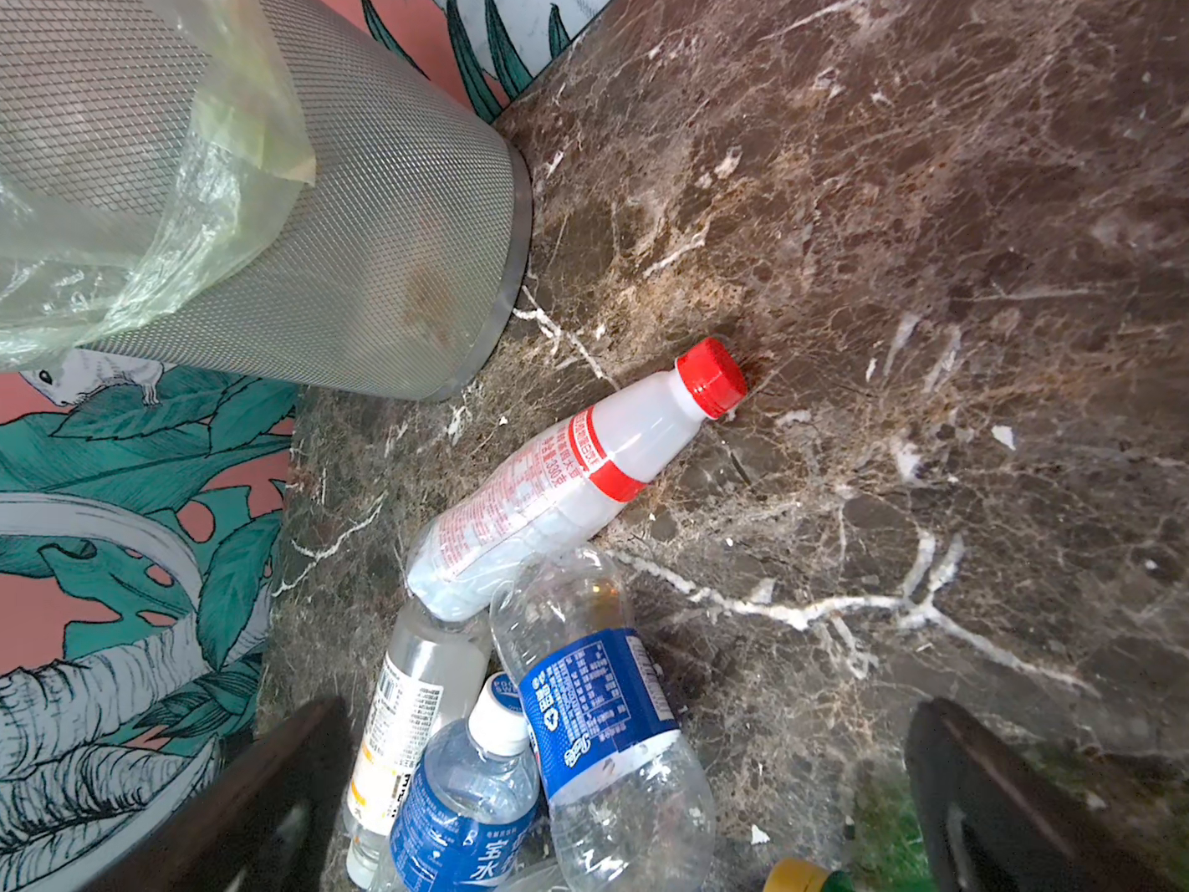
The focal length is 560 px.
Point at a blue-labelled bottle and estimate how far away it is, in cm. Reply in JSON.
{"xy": [623, 775], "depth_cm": 20.3}
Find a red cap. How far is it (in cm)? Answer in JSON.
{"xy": [711, 374], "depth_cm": 23.5}
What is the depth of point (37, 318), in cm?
25.5
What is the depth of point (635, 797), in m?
0.200
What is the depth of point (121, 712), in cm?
58.5
